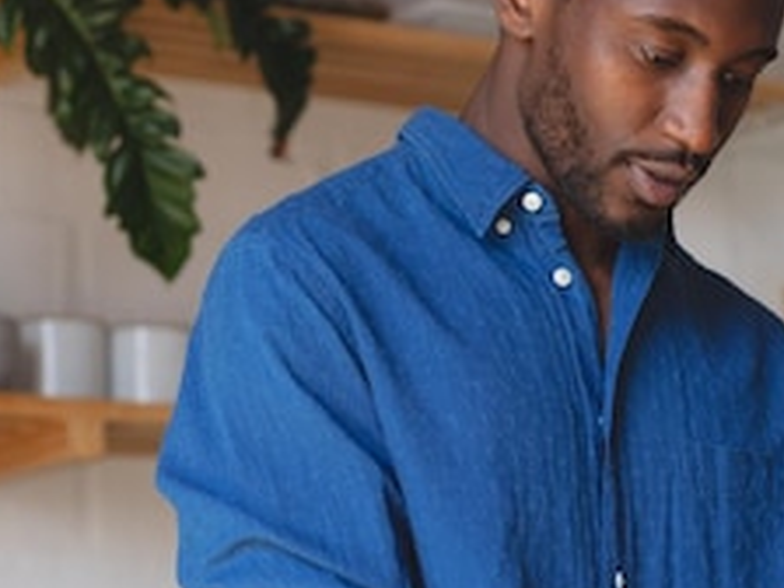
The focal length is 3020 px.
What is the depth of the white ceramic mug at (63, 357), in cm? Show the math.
Edge pixels: (23, 357), (108, 357)
Actual size: about 10.4 cm
Apparent size = 108 - 23 = 85 px
Distance from the camera = focal length * actual size / apparent size = 3020 * 10.4 / 85 = 369.5 cm
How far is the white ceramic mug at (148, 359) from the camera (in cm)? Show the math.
Edge pixels: (147, 323), (147, 404)
Actual size: about 10.0 cm
Apparent size = 404 - 323 = 81 px
Distance from the camera = focal length * actual size / apparent size = 3020 * 10.0 / 81 = 372.8 cm
